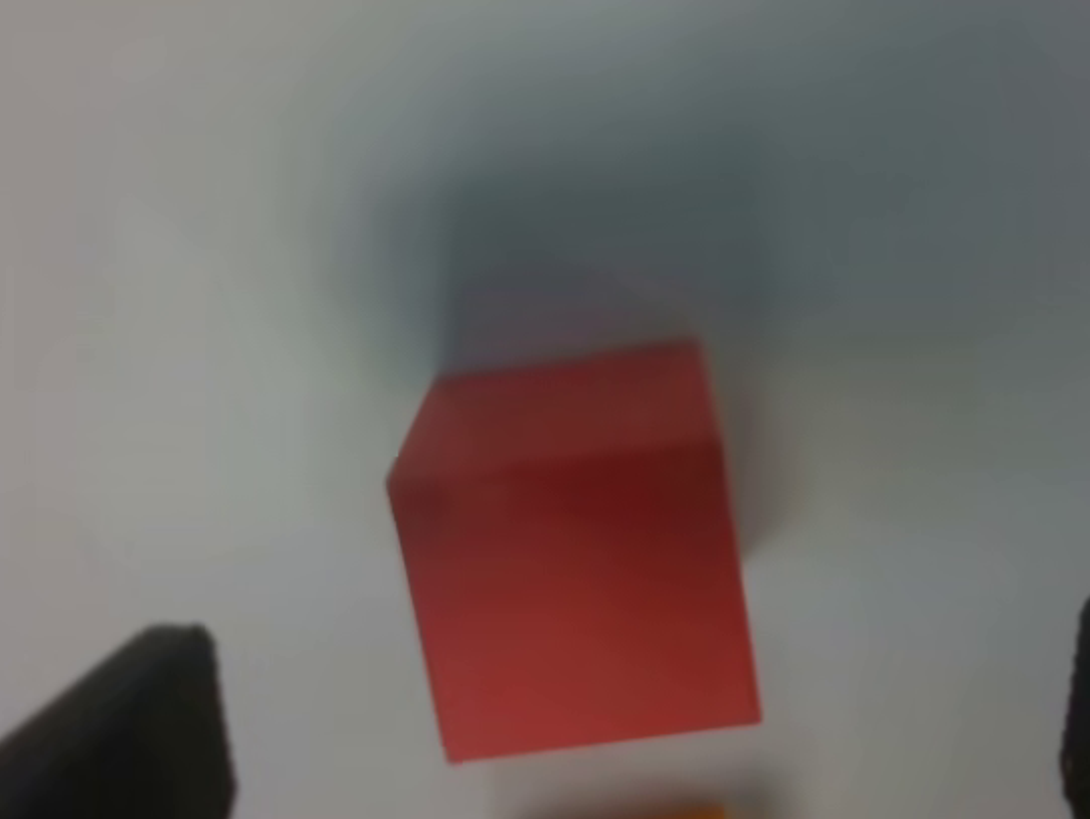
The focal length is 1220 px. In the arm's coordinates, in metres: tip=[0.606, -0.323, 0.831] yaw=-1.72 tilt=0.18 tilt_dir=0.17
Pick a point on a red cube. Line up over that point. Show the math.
Red cube: at (574, 552)
Going straight down, the gripper lands at: (621, 550)
Gap right in the picture ≈ -0.006 m
Gap up in the picture ≈ -0.001 m
Picture right, in the arm's axes = (cos(yaw), sin(yaw)) = (cos(-1.72), sin(-1.72)) = (-0.149, -0.989)
Picture up, in the arm's axes = (-sin(yaw), cos(yaw)) = (0.989, -0.149)
Move = gap right · picture right + gap up · picture up = -0.006 · (-0.149, -0.989) + (-0.001) · (0.989, -0.149) = (0.000, 0.006) m
Goal = tip + move = (0.606, -0.323) + (0.000, 0.006) = (0.606, -0.317) m
Distance to move = √(0.000² + 0.006²) = 0.006 m
Already lined up (within 0.02 m)? 0.006 < 0.02, so yes
